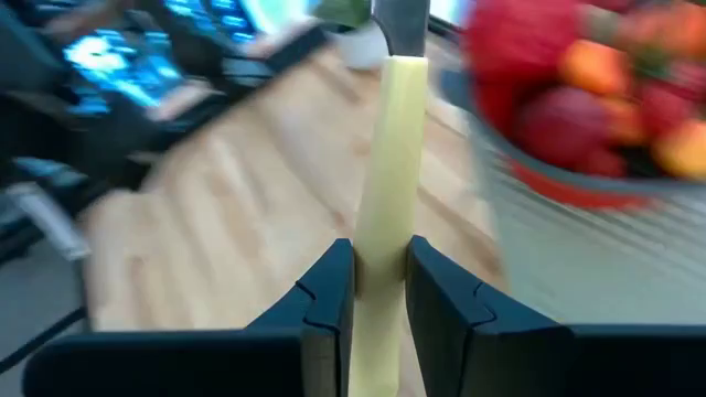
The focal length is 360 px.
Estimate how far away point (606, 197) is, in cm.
22.9
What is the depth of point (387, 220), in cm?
10.1
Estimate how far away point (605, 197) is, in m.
0.230
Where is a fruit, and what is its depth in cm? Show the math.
Position in the image: (565, 119)
Opposite edges: (541, 96), (582, 157)
Size in pixels = √((582 − 541)² + (157 − 96)²) = 73 px
Actual size ≈ 4.3 cm
Depth = focal length × actual size / size in pixels = 360 × 4.3 / 73 = 21.2 cm
